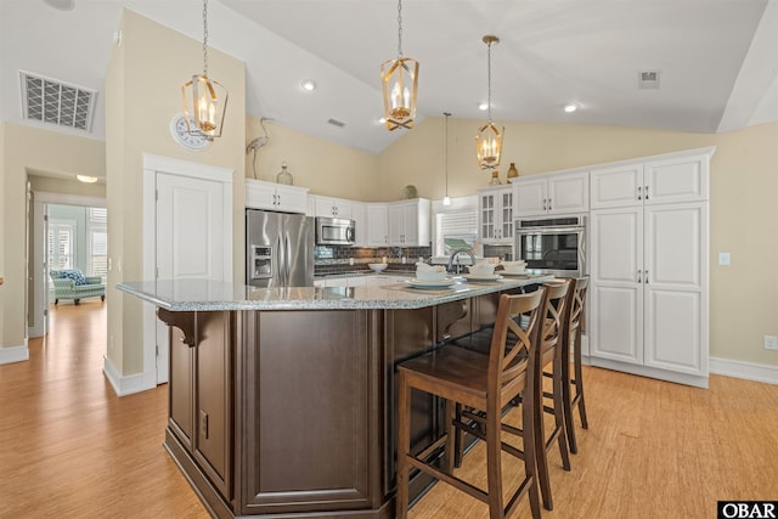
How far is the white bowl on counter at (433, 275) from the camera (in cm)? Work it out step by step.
Endpoints: (415, 275), (447, 275)
Physical span ~ 17.6 cm
Span in pixels = 447 - 415 = 32 px
Focal length ~ 360 px
Distance from the camera = focal length * physical span / span in pixels = 360 * 17.6 / 32 = 198.0 cm
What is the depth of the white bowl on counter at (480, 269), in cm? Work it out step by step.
Endpoints: (468, 268), (495, 269)
Physical span ~ 18.7 cm
Span in pixels = sqrt((495 - 468)**2 + (269 - 268)**2) = 27 px
Distance from the camera = focal length * physical span / span in pixels = 360 * 18.7 / 27 = 249.3 cm
